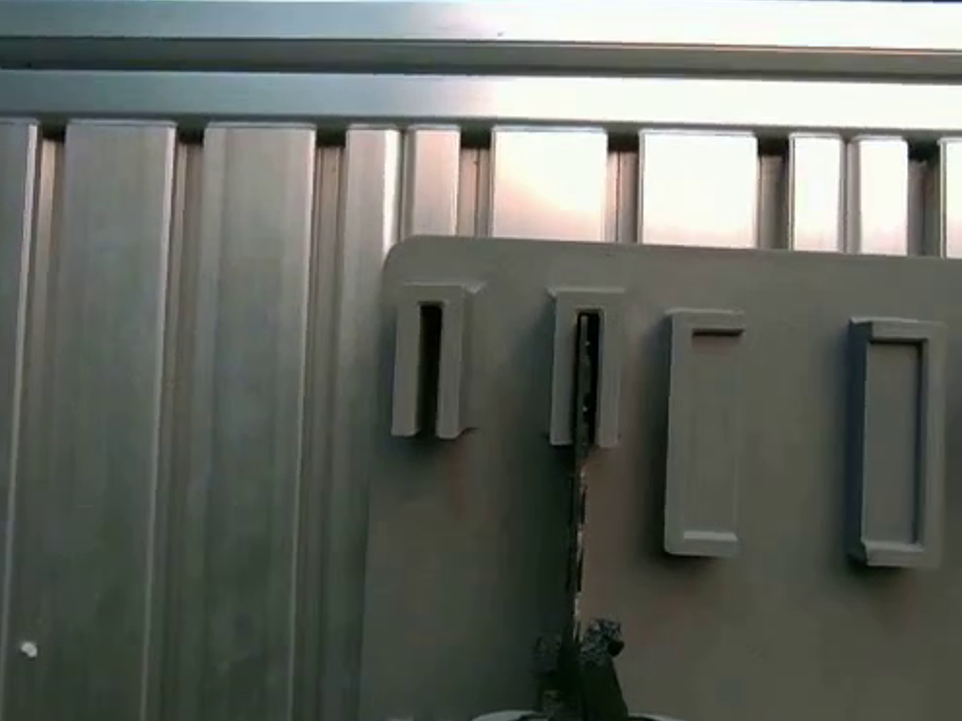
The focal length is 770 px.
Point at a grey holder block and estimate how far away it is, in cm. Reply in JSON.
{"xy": [896, 356], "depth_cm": 18.2}
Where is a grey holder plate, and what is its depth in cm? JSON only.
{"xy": [832, 560], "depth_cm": 17.8}
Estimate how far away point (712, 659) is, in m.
0.179
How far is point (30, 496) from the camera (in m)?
0.203
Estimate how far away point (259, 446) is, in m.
0.202
